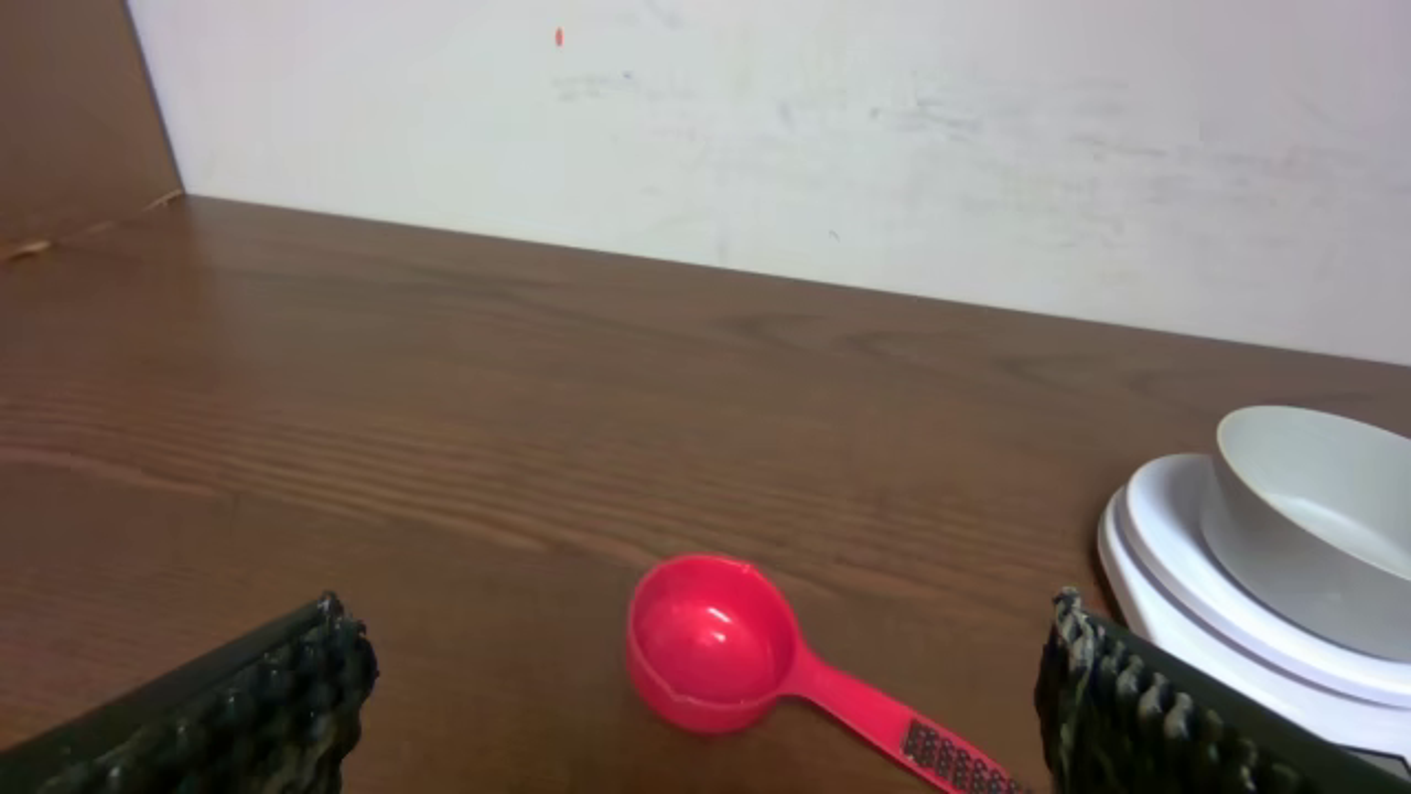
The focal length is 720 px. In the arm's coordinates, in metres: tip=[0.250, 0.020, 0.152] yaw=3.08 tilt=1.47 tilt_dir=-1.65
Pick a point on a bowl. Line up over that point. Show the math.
Bowl: pixel (1319, 486)
Where the gripper would land: below the image
Gap right in the image ≈ 0.299 m
Gap up in the image ≈ 0.199 m
Image right, in the arm's axes = (cos(yaw), sin(yaw)) = (cos(3.08), sin(3.08)) = (-0.998, 0.062)
Image up, in the arm's axes = (-sin(yaw), cos(yaw)) = (-0.062, -0.998)
Move = gap right × image right + gap up × image up = 0.299 × (-0.998, 0.062) + 0.199 × (-0.062, -0.998) = (-0.311, -0.180) m
Goal = tip + move = (0.250, 0.020) + (-0.311, -0.180) = (-0.061, -0.160) m
Length of the move = √((-0.311)² + (-0.180)²) = 0.359 m
Lined up to begin with (within 0.02 m)? 0.359 ≥ 0.02, so no
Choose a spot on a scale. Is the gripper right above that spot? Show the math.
Scale: pixel (1330, 687)
Where the gripper would land: below the image
Gap right in the image ≈ 0.250 m
Gap up in the image ≈ 0.108 m
Image right, in the arm's axes = (cos(yaw), sin(yaw)) = (cos(3.08), sin(3.08)) = (-0.998, 0.062)
Image up, in the arm's axes = (-sin(yaw), cos(yaw)) = (-0.062, -0.998)
Move = gap right × image right + gap up × image up = 0.250 × (-0.998, 0.062) + 0.108 × (-0.062, -0.998) = (-0.256, -0.092) m
Goal = tip + move = (0.250, 0.020) + (-0.256, -0.092) = (-0.006, -0.072) m
Length of the move = √((-0.256)² + (-0.092)²) = 0.272 m
Lined up (within 0.02 m)? 0.272 ≥ 0.02, so no
